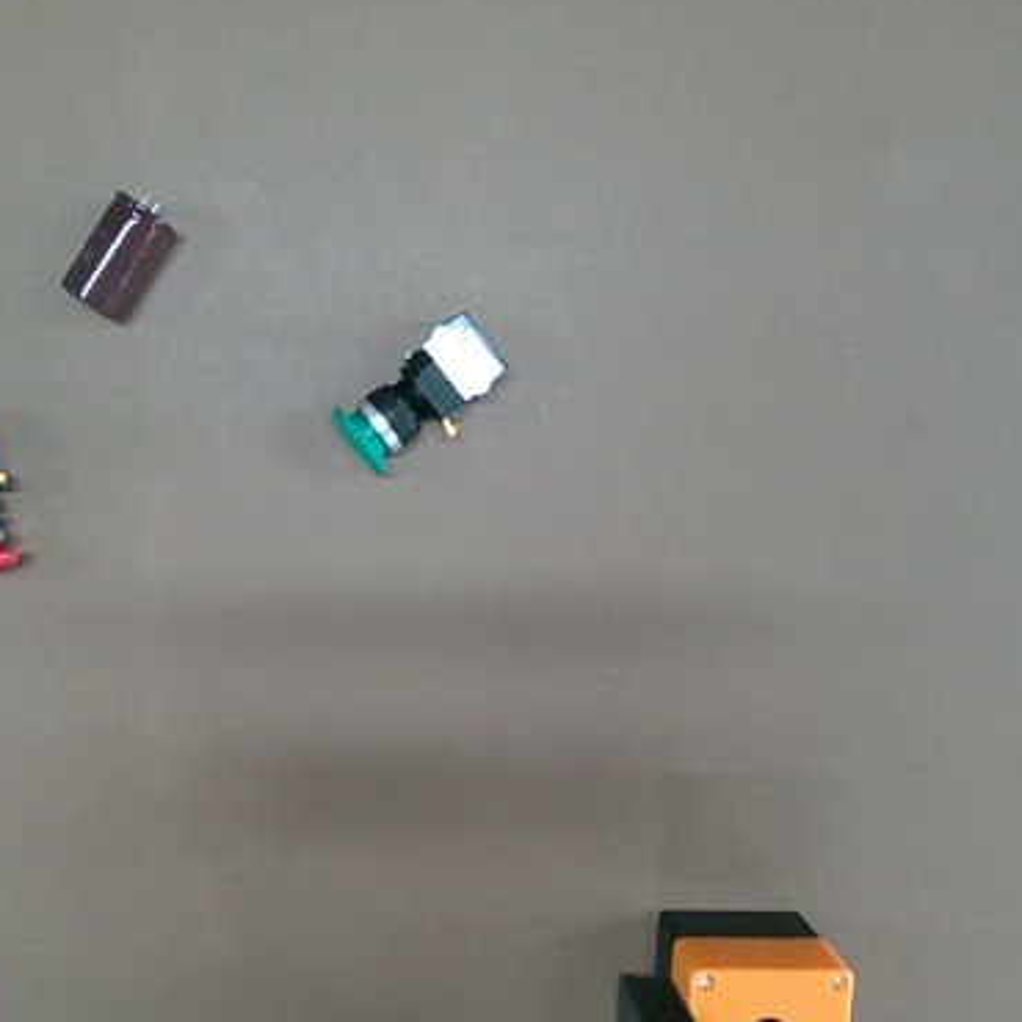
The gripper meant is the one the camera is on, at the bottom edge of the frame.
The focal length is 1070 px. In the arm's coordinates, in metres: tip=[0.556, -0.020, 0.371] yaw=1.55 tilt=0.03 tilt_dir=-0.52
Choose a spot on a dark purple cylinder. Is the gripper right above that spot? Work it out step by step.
Dark purple cylinder: at (128, 244)
Spot straight below the gripper: (363, 621)
Offset right in the picture ≈ -0.103 m
Offset up in the picture ≈ 0.177 m
Picture right, in the arm's axes = (cos(yaw), sin(yaw)) = (cos(1.55), sin(1.55)) = (0.021, 1.000)
Picture up, in the arm's axes = (-sin(yaw), cos(yaw)) = (-1.000, 0.021)
Move = offset right · picture right + offset up · picture up = -0.103 · (0.021, 1.000) + 0.177 · (-1.000, 0.021) = (-0.179, -0.099) m
Target = tip + move = (0.556, -0.020) + (-0.179, -0.099) = (0.377, -0.119) m
Distance to move = √((-0.179)² + (-0.099)²) = 0.205 m
Lined up (within 0.02 m)? 0.205 ≥ 0.02, so no
